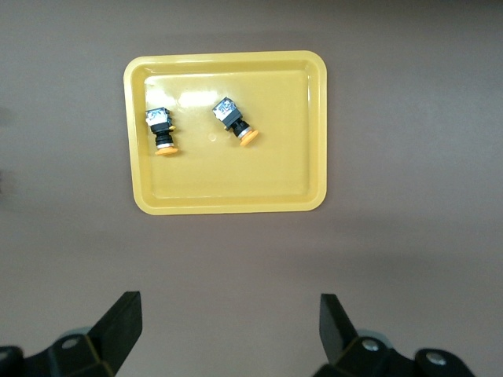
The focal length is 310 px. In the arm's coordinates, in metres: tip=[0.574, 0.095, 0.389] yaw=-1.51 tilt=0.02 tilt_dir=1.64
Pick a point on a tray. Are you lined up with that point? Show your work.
Tray: at (275, 174)
Where the gripper would land: (250, 197)
Gap right in the image ≈ 0.045 m
Gap up in the image ≈ 0.040 m
Image right, in the arm's axes = (cos(yaw), sin(yaw)) = (cos(-1.51), sin(-1.51)) = (0.061, -0.998)
Image up, in the arm's axes = (-sin(yaw), cos(yaw)) = (0.998, 0.061)
Move = gap right × image right + gap up × image up = 0.045 × (0.061, -0.998) + 0.040 × (0.998, 0.061) = (0.043, -0.042) m
Goal = tip + move = (0.574, 0.095) + (0.043, -0.042) = (0.617, 0.053) m
Distance to move = √(0.043² + (-0.042)²) = 0.060 m
Lined up (within 0.02 m)? 0.060 ≥ 0.02, so no
